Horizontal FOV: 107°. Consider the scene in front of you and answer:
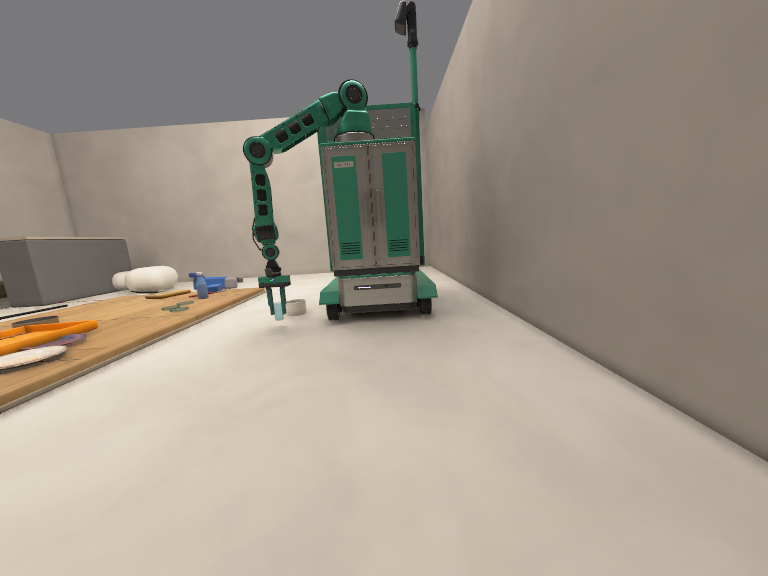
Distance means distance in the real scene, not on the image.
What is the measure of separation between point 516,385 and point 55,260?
3657mm

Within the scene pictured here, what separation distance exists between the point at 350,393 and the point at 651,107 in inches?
35.16

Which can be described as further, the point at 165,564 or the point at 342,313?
the point at 342,313

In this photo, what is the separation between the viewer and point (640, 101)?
0.60 m

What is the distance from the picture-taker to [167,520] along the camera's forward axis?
40.1cm

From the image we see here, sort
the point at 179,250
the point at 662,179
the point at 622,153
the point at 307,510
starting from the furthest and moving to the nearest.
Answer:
the point at 179,250 > the point at 622,153 > the point at 662,179 > the point at 307,510

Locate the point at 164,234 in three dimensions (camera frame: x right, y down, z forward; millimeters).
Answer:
(-2667, -650, 3475)

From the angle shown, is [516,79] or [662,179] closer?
[662,179]

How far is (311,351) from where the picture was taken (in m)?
1.00

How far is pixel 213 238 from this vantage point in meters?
3.48

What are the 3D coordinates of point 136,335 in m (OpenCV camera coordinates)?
(-0.998, 0.192, 1.154)

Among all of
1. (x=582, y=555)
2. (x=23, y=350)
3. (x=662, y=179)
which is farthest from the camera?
(x=23, y=350)

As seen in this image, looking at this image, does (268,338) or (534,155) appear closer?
(534,155)

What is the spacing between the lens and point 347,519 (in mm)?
386

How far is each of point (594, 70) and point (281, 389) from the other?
1.14 meters

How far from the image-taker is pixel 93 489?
463 mm

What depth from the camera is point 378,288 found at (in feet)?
4.25

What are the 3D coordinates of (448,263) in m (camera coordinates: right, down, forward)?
(0.570, -0.217, 2.527)

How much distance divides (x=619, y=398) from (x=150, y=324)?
1.73 meters

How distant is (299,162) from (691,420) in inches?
143.19

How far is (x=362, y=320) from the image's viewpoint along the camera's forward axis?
1340mm

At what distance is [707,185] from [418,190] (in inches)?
42.30

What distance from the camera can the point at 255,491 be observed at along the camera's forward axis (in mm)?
440
